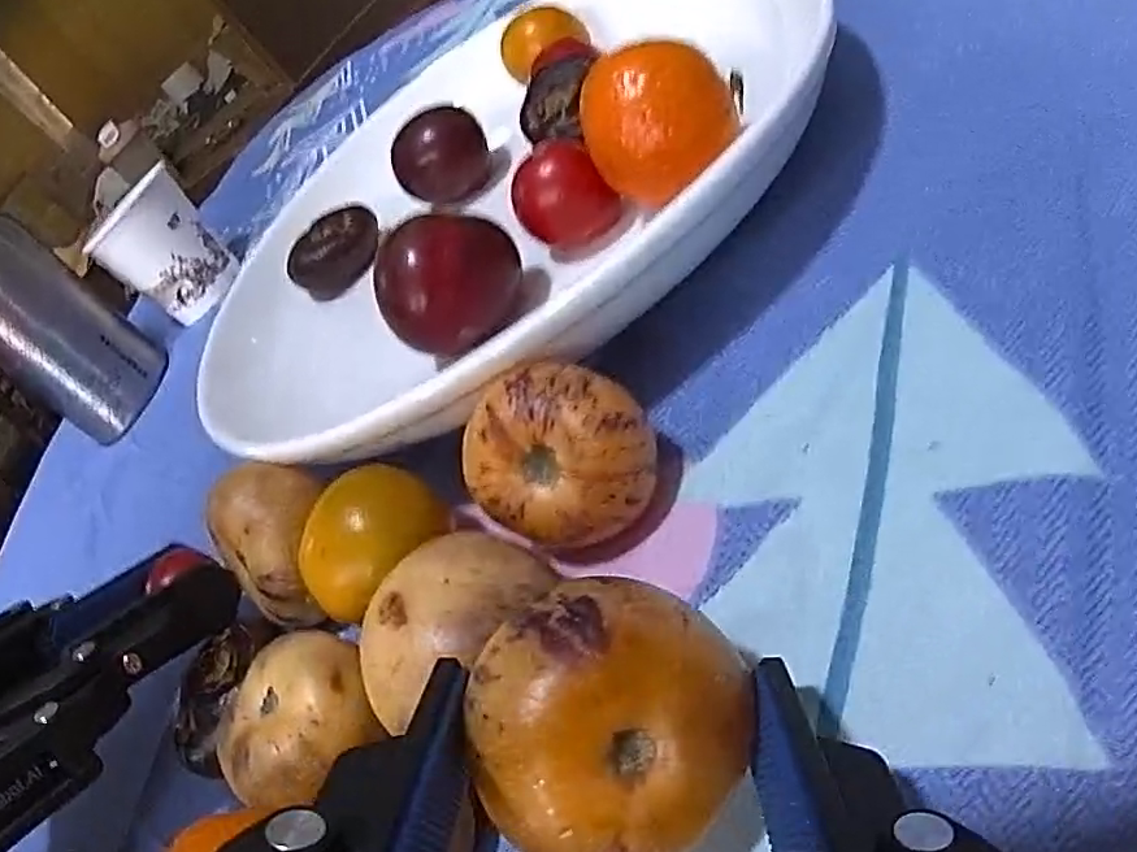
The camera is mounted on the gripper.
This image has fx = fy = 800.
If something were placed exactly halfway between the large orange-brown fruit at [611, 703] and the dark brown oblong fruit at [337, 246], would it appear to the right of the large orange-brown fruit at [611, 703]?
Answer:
no
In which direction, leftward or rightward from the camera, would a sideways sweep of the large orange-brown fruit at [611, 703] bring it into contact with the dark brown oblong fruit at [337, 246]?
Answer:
leftward
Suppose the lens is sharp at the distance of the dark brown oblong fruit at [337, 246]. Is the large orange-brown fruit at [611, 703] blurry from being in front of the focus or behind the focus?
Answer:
in front of the focus
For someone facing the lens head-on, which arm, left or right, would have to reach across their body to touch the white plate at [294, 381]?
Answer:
left
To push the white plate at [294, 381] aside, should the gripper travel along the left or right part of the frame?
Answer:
left
